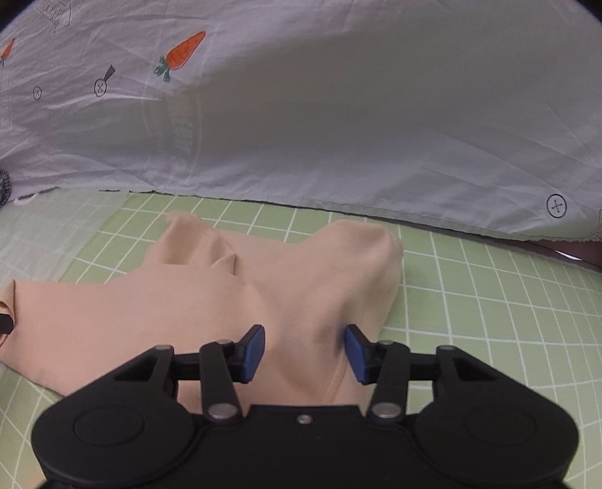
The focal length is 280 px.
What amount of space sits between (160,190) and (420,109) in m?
0.32

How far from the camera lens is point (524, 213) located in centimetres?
24.7

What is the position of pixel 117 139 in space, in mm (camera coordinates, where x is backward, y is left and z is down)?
(-296, 263, -168)

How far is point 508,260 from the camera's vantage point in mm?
271

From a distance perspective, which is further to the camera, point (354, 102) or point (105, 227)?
point (105, 227)

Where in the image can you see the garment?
(188, 301)

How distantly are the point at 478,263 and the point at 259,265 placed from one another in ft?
0.74

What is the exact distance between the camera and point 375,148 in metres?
0.27

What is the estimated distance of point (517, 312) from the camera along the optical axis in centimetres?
21.6

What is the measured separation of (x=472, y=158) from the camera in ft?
0.80

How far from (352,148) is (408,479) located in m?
0.28

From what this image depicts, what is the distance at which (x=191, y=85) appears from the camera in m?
0.23

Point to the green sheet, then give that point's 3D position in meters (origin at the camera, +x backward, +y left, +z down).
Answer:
(508, 301), at (-0.227, -0.201, 0.040)

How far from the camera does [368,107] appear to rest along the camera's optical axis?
235 millimetres

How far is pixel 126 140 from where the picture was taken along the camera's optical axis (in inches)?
11.75

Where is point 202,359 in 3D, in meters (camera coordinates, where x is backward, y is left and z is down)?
(-0.078, 0.032, 0.030)

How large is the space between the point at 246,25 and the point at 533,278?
40.6 cm

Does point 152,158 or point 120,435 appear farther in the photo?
point 152,158

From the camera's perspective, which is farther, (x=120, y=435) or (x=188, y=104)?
(x=188, y=104)
